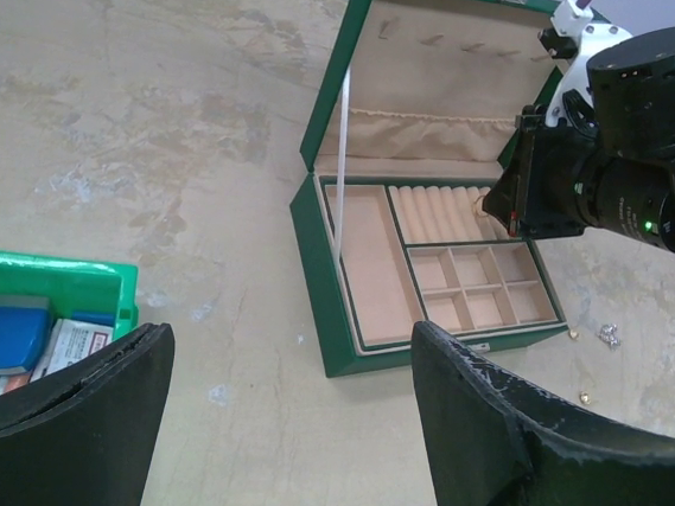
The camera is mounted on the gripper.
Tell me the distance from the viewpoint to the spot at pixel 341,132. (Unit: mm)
396 mm

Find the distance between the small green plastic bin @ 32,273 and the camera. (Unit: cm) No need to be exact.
31 cm

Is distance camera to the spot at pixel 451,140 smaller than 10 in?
no

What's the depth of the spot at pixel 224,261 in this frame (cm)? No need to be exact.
45 cm

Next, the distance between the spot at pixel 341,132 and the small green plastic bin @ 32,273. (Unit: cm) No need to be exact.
24 cm

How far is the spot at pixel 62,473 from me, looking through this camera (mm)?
80 mm

